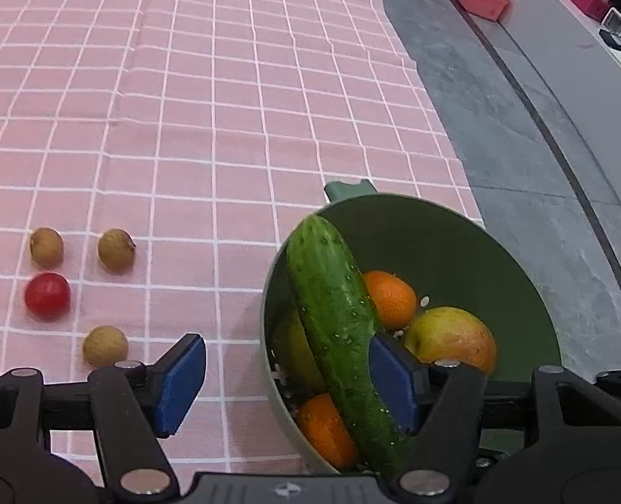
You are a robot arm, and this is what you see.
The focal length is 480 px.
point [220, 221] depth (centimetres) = 35
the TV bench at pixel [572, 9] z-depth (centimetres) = 148
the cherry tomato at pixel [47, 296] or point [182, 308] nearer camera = cherry tomato at pixel [47, 296]
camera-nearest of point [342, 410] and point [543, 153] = point [342, 410]
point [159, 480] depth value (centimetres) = 6
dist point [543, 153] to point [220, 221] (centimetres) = 129
